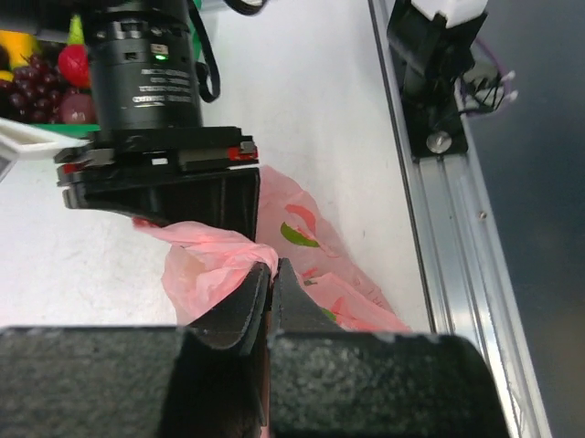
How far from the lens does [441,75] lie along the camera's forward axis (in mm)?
383

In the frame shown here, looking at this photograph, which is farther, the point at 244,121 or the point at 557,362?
the point at 244,121

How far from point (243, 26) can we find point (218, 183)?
0.471m

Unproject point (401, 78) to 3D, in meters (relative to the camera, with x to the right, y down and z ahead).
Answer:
(0.151, -0.197, 0.487)

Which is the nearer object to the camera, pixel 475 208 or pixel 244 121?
pixel 475 208

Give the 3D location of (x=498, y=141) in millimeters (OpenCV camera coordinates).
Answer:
(260, -101, 444)

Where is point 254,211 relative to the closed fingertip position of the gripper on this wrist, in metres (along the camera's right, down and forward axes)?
(-0.018, -0.025, 0.080)

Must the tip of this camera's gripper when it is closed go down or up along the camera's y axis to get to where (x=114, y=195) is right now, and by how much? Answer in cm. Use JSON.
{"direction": "up", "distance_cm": 3.0}

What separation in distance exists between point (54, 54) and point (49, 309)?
16.33 inches

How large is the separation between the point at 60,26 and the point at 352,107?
1.261 ft

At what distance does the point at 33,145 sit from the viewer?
0.157m

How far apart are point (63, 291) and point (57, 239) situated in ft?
0.258

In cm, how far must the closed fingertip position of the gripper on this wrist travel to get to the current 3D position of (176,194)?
8.2

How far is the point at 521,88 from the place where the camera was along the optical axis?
1.512 feet

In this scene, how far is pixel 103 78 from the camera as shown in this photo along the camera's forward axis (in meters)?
0.182

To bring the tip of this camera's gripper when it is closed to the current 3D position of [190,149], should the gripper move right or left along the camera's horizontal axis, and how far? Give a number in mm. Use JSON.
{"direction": "left", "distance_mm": 47}

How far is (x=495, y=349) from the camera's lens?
1.222 feet

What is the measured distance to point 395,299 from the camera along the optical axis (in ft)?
1.327

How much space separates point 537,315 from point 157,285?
0.439 m

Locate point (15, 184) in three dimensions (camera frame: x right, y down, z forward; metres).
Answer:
(-0.423, -0.059, 0.547)

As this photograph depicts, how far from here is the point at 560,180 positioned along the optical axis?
41.7 cm

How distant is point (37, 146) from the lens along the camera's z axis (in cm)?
15.8

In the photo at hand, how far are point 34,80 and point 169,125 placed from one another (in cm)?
49.5

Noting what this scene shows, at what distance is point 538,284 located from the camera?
0.386 meters

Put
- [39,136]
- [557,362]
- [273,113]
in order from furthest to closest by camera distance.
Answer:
[273,113] > [557,362] > [39,136]

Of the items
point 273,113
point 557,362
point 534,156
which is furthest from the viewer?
point 273,113
